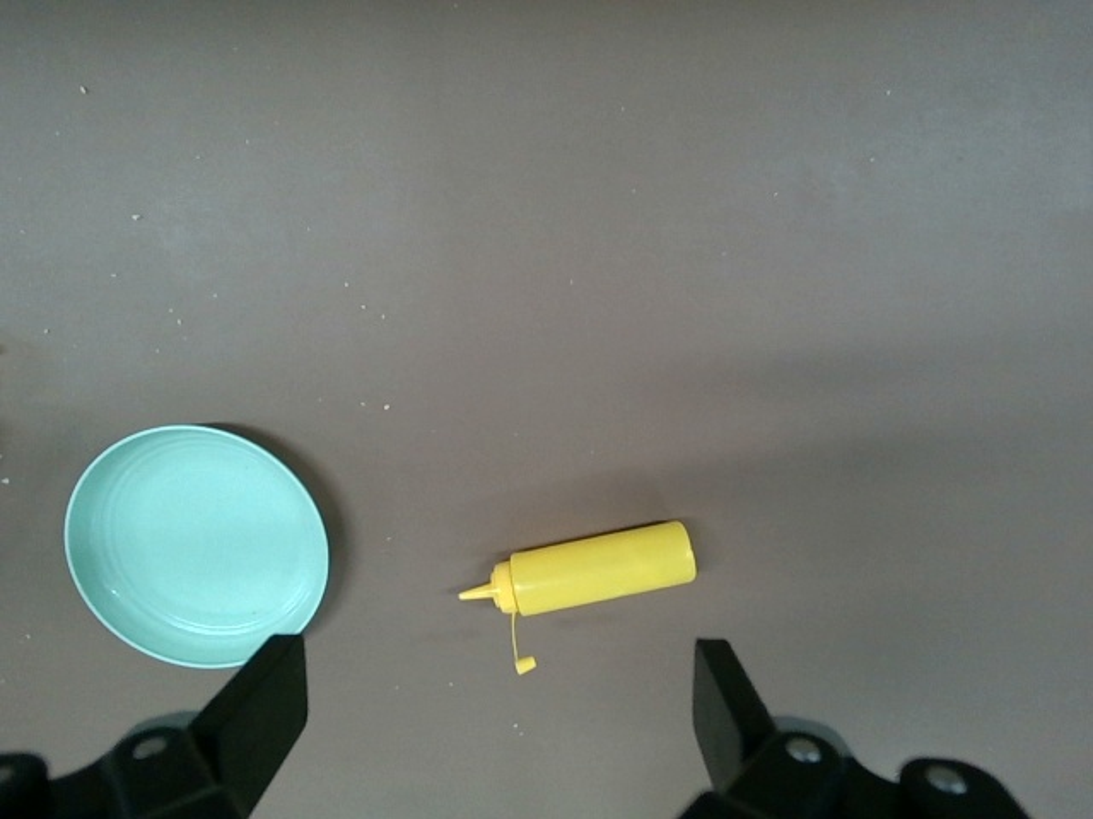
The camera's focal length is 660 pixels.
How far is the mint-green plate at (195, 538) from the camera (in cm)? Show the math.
True size ≈ 19.5 cm
Opposite edges: (86, 601), (302, 487)
Size in the image = √((302 − 86)² + (601 − 487)²) = 244 px
Depth = focal length × true size / size in the image = 660 × 19.5 / 244 = 52.7 cm
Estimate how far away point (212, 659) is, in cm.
52.3
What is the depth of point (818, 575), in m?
0.54
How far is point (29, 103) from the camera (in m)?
0.46
